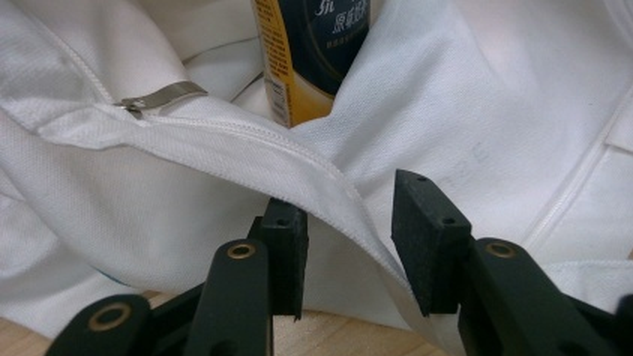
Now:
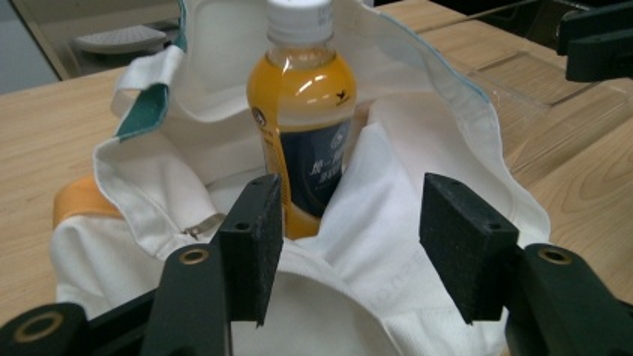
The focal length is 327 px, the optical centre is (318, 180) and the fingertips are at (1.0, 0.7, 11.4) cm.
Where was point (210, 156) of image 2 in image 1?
[191, 21]
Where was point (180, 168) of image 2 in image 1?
[136, 18]
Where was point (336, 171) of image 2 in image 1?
[361, 17]
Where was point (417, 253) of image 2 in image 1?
[479, 146]
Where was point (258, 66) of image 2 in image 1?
out of view
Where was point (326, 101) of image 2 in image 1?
out of view
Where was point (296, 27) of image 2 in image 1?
out of view
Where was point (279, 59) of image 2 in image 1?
out of view
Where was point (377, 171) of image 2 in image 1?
[424, 21]
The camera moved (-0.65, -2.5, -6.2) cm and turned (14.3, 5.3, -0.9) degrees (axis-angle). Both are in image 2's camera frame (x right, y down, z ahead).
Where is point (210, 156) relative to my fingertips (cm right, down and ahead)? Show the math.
Match in image 1: (191, 21)
Lens distortion: small
Without the rotation = (191, 21) rotated by (-14.3, -5.3, 0.9) degrees = (169, 107)
Parallax in y = 107 - 156 = -49 px
Pixels from centre = 107 - 180 = -73 px
Depth = (focal length * move down - pixels from centre * move ahead) / parallax = (327 * (-2.5) - (-73) * (-6.2)) / (-49) = (-817.5 - 452.6) / (-49) = -1270.1 / (-49) = 25.9 cm
Right of the camera = (x - centre x) * depth / focal length = (210 - 318) * 25.9 / 327 = -8.6 cm
Down from the camera = (y - centre y) * depth / focal length = (156 - 180) * 25.9 / 327 = -1.9 cm
From the fingertips = (right, down, depth) - fingertips = (-8.6, -1.9, 25.9) - (1.0, 0.7, 11.4) = (-9.6, -2.6, 14.5) cm
Between the fingers? no
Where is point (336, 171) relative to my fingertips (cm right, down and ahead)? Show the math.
Match in image 1: (361, 17)
Lens distortion: small
Without the rotation = (361, 17) rotated by (-14.3, -5.3, 0.9) degrees = (330, 111)
Parallax in y = 111 - 171 = -60 px
Pixels from centre = 111 - 180 = -69 px
Depth = (focal length * move down - pixels from centre * move ahead) / parallax = (327 * (-2.5) - (-69) * (-6.2)) / (-60) = (-817.5 - 427.8) / (-60) = -1245.3 / (-60) = 20.8 cm
Right of the camera = (x - centre x) * depth / focal length = (336 - 318) * 20.8 / 327 = 1.1 cm
Down from the camera = (y - centre y) * depth / focal length = (171 - 180) * 20.8 / 327 = -0.6 cm
From the fingertips = (right, down, depth) - fingertips = (1.1, -0.6, 20.8) - (1.0, 0.7, 11.4) = (0.1, -1.3, 9.4) cm
Between the fingers? no
